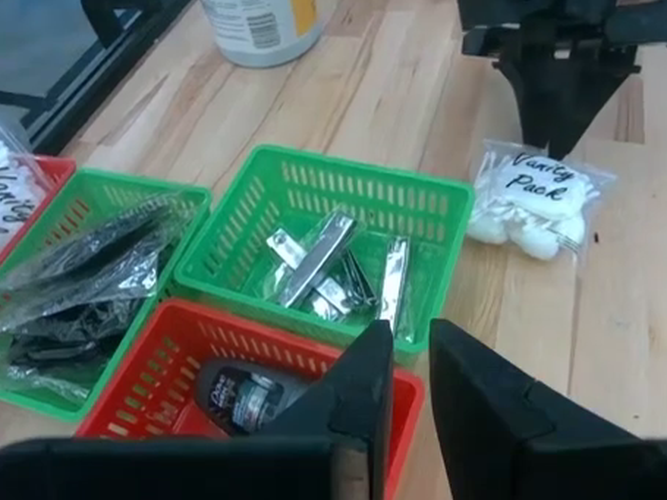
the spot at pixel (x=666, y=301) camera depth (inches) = 10.9
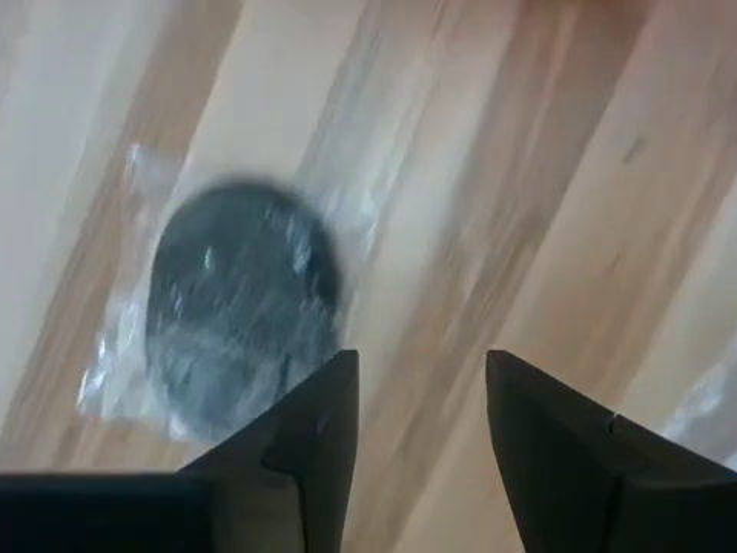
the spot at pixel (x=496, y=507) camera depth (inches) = 6.5
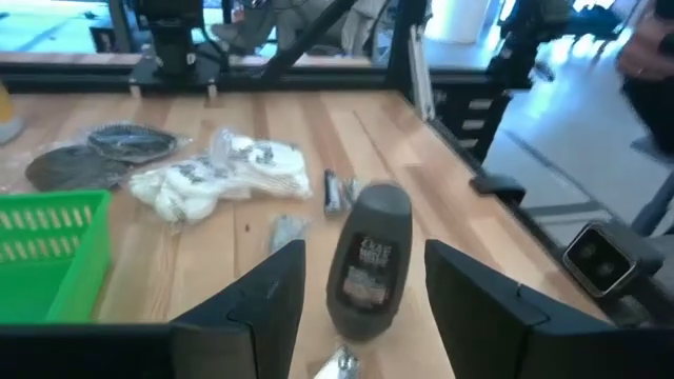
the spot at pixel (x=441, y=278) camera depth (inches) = 3.6
